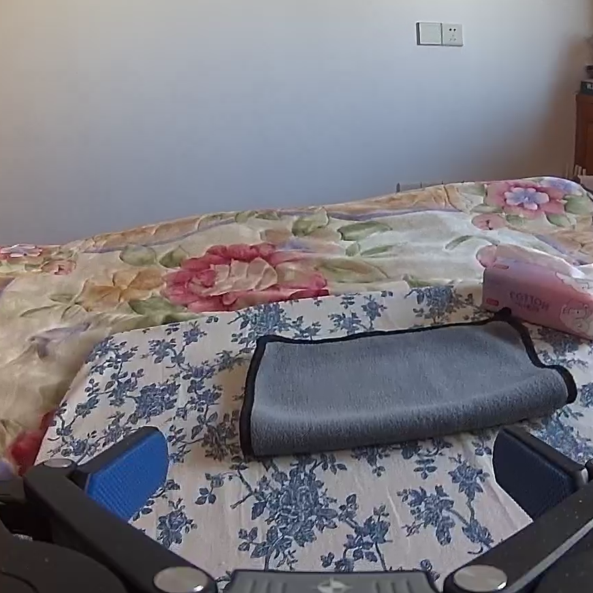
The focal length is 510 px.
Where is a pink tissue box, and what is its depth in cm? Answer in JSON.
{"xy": [572, 304], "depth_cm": 52.7}
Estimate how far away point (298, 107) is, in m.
1.627
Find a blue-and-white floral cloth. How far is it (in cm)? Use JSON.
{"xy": [429, 507], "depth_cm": 34.3}
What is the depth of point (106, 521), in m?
0.073
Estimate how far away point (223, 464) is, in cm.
39.4
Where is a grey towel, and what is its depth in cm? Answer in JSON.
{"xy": [380, 387], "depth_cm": 47.0}
